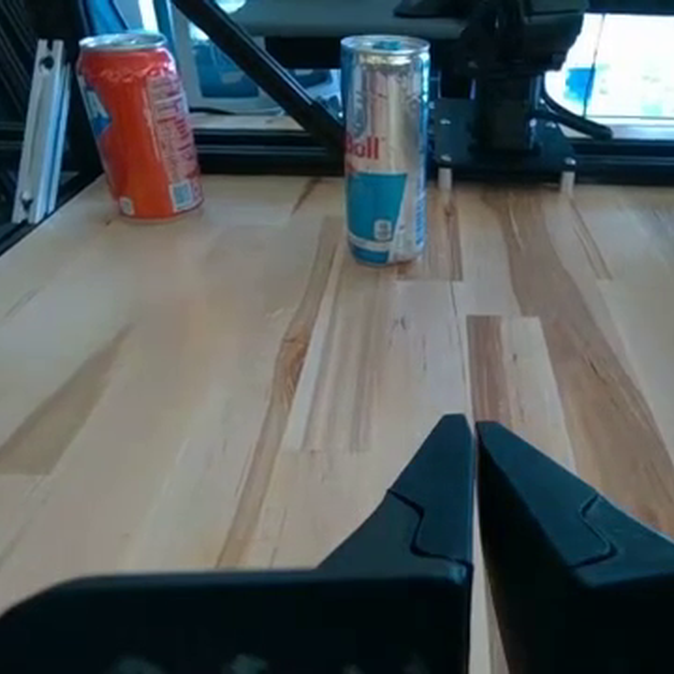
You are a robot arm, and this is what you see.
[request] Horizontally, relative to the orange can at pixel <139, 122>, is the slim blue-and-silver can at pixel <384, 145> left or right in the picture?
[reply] Right.
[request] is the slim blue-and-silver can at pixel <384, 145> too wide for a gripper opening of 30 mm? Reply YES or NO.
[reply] YES.
